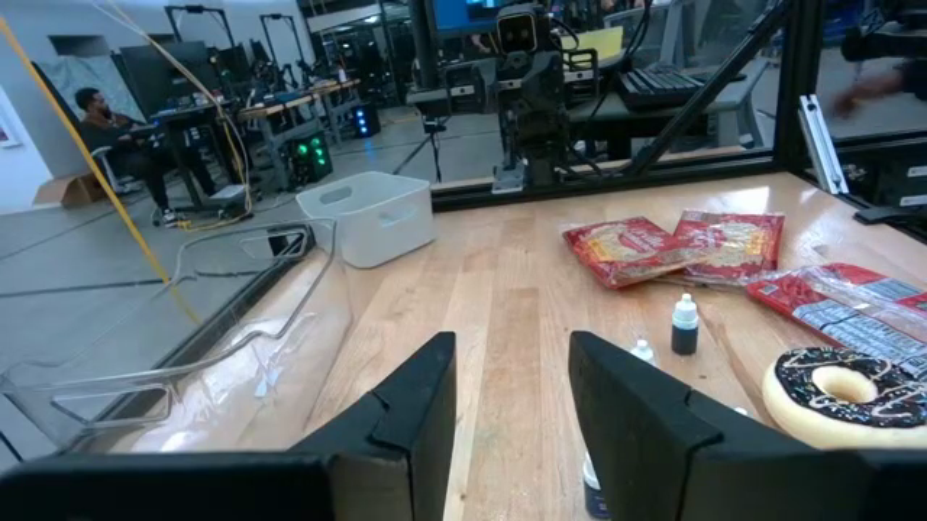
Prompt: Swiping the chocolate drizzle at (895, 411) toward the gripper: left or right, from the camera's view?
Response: left

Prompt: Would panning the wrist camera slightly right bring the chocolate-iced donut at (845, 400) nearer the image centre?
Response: yes

